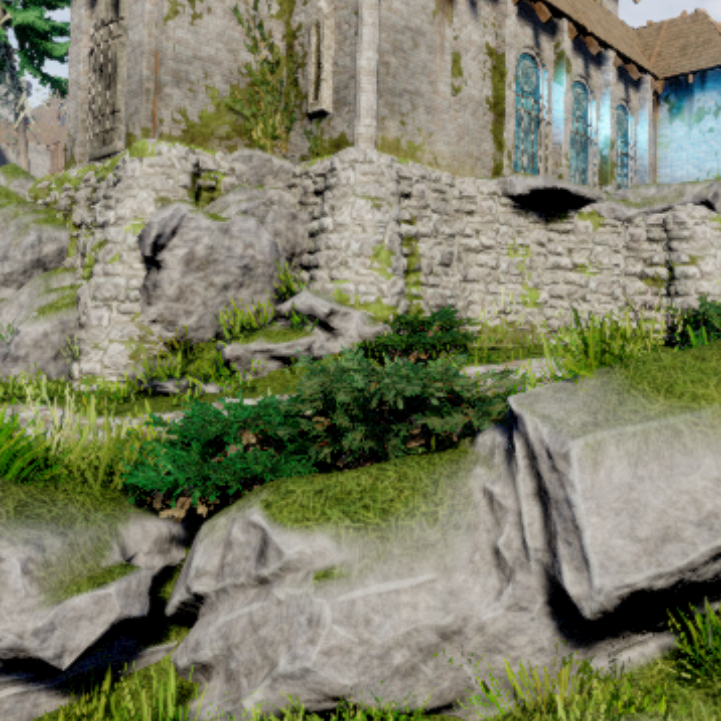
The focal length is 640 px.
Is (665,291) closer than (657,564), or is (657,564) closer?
(657,564)

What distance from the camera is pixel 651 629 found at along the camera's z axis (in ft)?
16.4

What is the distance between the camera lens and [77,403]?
439 inches

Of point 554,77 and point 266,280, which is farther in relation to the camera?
point 554,77

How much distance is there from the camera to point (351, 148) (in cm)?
1359

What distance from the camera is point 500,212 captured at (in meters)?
15.8

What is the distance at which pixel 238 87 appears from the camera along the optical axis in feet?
50.3

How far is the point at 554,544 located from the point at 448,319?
776cm

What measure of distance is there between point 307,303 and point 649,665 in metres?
8.10

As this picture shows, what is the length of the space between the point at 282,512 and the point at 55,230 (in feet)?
43.9

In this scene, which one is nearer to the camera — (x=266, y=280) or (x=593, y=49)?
(x=266, y=280)

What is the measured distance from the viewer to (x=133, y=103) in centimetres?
1491

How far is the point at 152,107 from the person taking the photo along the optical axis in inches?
578

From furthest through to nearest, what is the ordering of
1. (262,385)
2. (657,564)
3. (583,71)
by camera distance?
(583,71)
(262,385)
(657,564)

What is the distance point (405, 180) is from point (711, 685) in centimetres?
1162

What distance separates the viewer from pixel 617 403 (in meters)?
4.93

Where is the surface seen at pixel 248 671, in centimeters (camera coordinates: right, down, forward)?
(-78, 230, 532)

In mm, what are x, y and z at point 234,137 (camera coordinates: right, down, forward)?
(-2913, -5334, 15383)

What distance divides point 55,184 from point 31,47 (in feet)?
27.5

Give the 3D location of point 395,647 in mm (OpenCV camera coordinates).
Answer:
(301, 2076, 5012)

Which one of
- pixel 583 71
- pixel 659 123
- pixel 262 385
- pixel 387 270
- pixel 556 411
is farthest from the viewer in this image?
pixel 659 123

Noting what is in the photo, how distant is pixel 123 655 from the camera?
19.4 ft

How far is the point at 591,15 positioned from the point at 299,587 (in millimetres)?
22522
